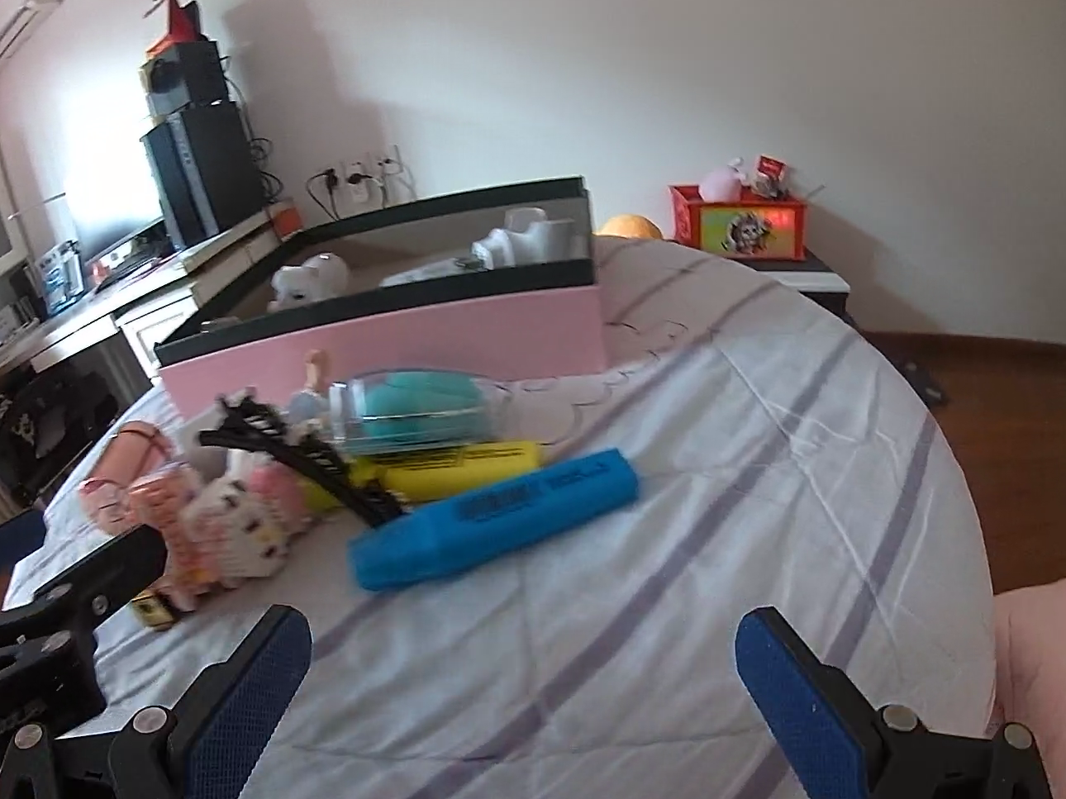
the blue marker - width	0.024 meters
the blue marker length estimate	0.102 meters
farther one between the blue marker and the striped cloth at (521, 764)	The blue marker
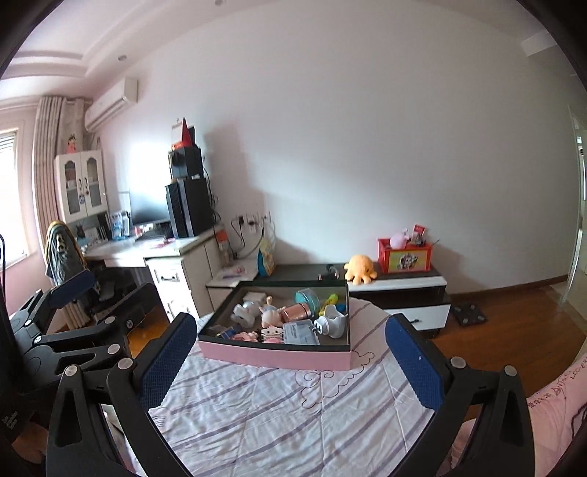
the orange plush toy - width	0.161 meters
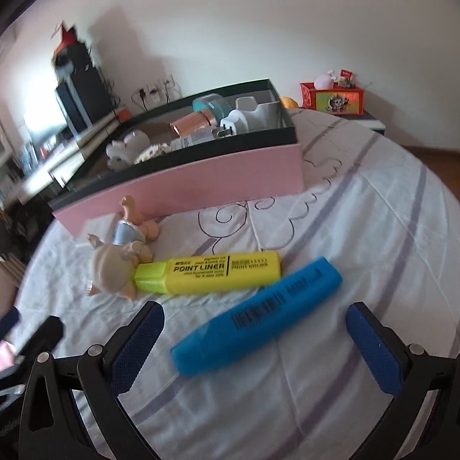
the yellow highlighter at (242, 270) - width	0.024 meters
